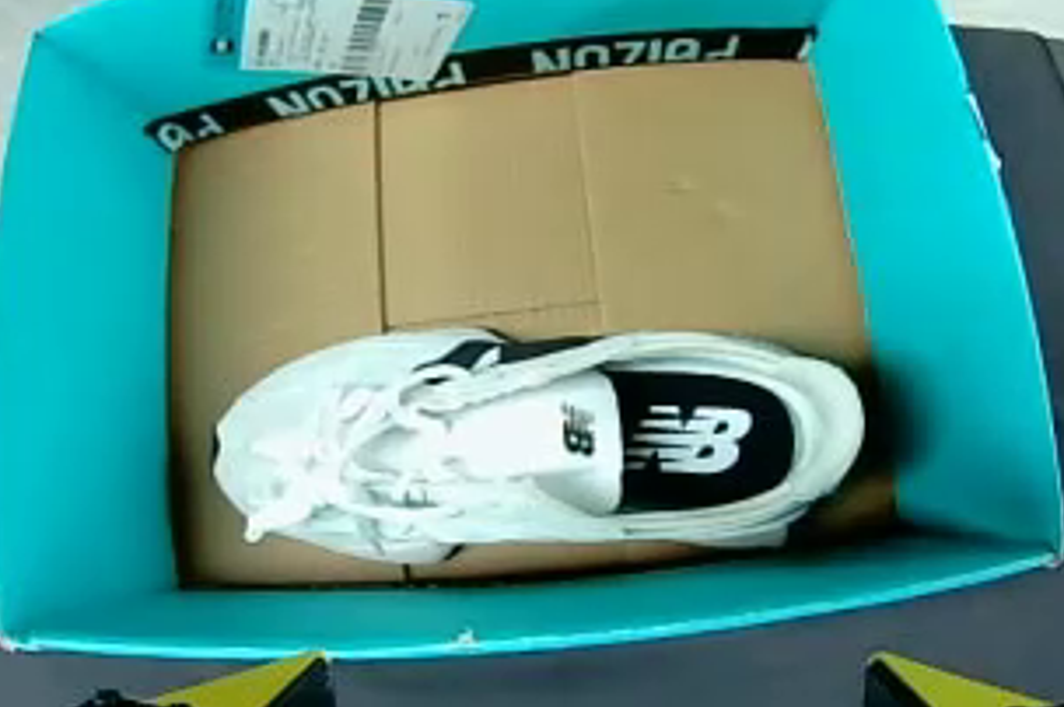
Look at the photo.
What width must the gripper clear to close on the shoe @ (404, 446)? 3.0 inches
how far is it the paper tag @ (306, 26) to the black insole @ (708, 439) 10.9 inches
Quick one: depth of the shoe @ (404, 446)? 11.3 inches
